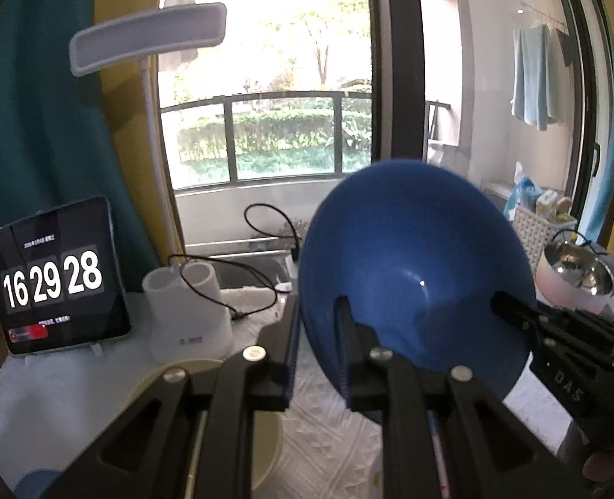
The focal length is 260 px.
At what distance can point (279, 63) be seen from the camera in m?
1.260

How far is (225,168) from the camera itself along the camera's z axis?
5.559 feet

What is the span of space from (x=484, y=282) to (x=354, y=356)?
145 millimetres

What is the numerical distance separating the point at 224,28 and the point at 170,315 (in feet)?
0.959

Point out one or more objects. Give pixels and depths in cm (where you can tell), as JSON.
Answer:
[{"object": "pale yellow plate", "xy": [268, 446]}, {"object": "white holder", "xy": [189, 313], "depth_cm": 26.4}, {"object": "tablet clock", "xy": [56, 279]}, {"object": "deep blue bowl", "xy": [416, 271], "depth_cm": 18.3}]

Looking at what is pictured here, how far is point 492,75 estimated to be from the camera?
1.397m

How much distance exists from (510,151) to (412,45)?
2.243m

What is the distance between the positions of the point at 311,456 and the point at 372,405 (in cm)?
15.5

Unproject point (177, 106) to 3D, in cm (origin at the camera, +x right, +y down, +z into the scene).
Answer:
(-87.6, -94.5, 141.2)

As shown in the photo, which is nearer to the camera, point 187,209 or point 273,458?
point 273,458

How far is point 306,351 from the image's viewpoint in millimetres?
268

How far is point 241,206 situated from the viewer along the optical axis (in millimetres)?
1712

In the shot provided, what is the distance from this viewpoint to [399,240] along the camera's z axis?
179 millimetres

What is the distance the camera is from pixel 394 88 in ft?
1.073

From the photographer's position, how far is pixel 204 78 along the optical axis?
4.209 feet

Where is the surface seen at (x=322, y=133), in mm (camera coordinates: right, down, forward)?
(102, -791, 1673)

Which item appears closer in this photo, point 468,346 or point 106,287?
point 468,346

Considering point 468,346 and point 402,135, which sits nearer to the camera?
point 468,346
